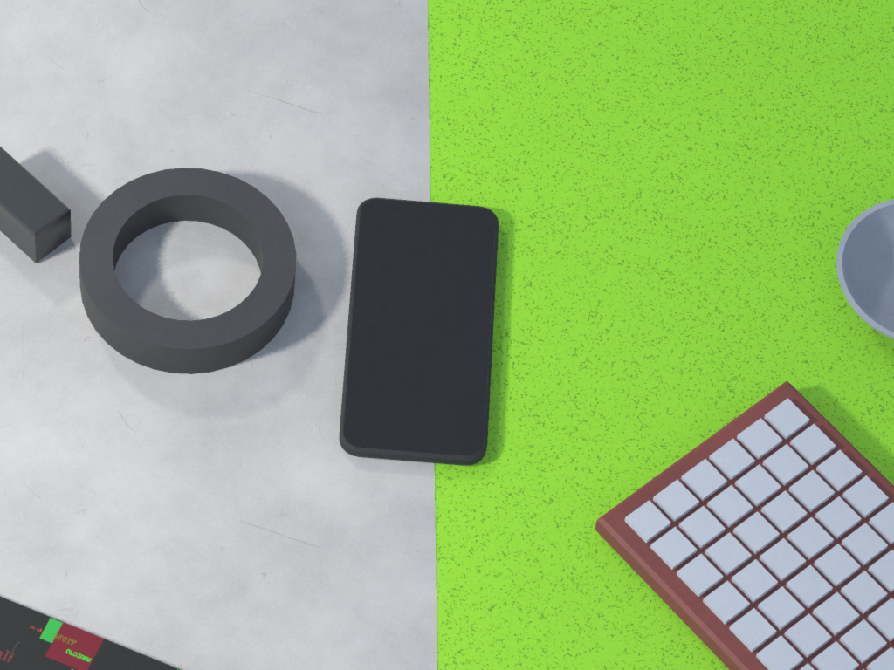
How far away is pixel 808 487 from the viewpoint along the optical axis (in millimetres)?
1715

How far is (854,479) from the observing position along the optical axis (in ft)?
5.650

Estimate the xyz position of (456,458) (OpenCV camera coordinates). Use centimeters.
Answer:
(0.5, 6.1, 172.0)

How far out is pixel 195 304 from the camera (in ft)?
5.788

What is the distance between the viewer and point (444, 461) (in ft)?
5.648

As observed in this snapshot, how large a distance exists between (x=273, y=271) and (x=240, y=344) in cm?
4.3

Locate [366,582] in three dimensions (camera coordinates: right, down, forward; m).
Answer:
(-0.039, 0.121, 1.687)

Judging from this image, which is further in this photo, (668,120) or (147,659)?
(668,120)

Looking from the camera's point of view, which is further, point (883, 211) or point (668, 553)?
point (883, 211)

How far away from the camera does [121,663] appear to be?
1.644 m

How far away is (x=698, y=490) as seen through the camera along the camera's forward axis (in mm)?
1709

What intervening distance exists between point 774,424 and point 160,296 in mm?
319

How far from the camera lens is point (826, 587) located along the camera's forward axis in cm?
168.6

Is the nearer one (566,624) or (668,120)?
(566,624)

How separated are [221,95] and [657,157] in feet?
0.767

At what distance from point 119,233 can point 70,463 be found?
0.413 ft

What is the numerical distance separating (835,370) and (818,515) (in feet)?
0.321

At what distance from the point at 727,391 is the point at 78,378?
1.079 ft

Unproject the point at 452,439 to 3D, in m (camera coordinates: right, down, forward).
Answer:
(0.003, 0.052, 1.724)

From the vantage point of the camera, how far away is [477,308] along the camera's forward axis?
1766 mm

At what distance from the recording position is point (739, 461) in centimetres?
172.0
